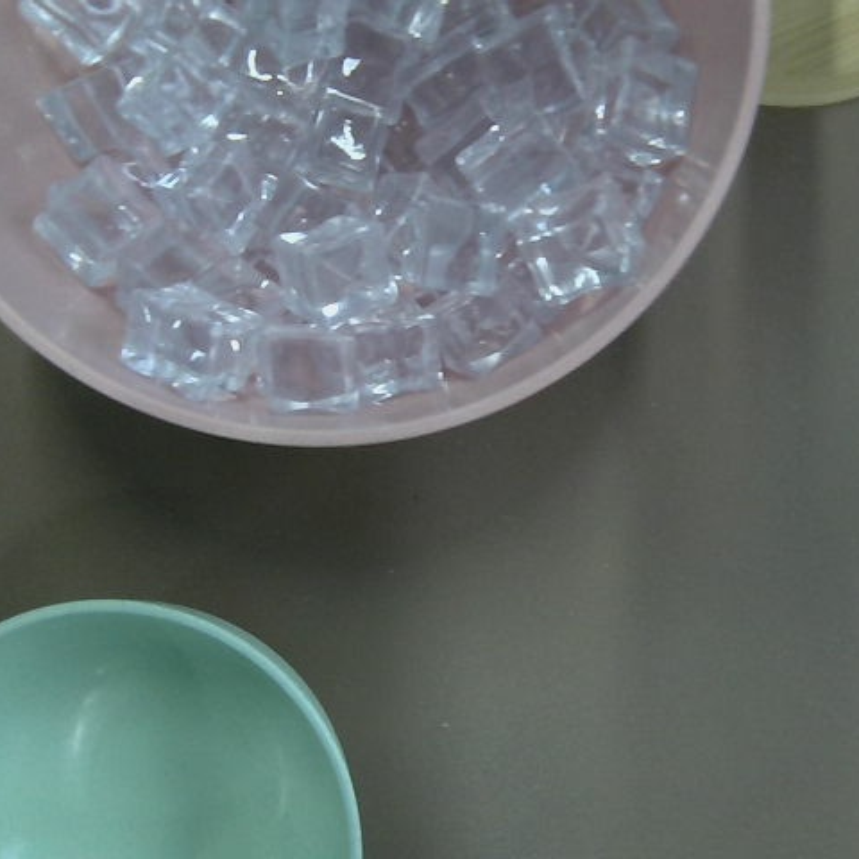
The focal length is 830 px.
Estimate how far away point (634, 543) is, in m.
0.283
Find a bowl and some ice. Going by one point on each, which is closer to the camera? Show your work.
Bowl: at (86, 729), depth ≈ 28.0 cm
Ice: at (99, 213), depth ≈ 21.8 cm
Compare the depths: 21.8 < 28.0
Closer to the camera: ice
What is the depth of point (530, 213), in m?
0.213
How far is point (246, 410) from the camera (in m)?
0.199
